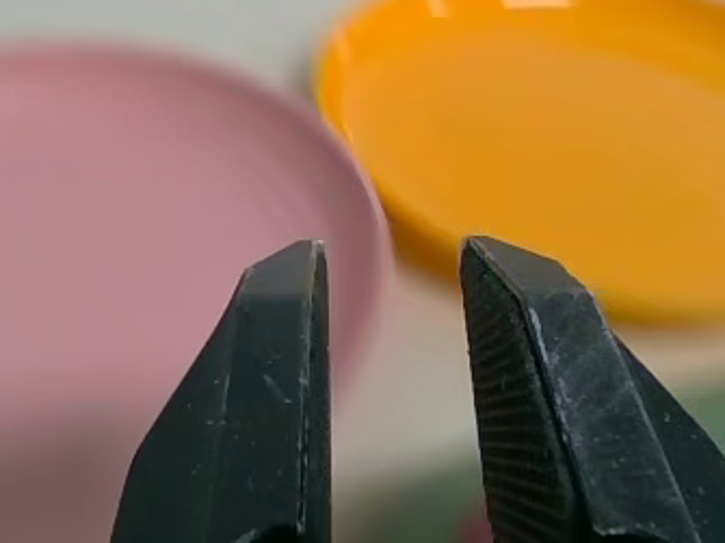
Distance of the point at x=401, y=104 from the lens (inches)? Looks like 11.6 inches.
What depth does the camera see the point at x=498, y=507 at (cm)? That's 8.3 centimetres.
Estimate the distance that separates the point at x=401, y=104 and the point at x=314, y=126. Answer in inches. It's about 2.1 inches.
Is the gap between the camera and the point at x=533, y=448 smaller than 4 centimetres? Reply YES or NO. NO.
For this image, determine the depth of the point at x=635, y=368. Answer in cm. I'd say 7.4 centimetres.
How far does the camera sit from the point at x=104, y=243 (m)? Maybe 0.232 metres.
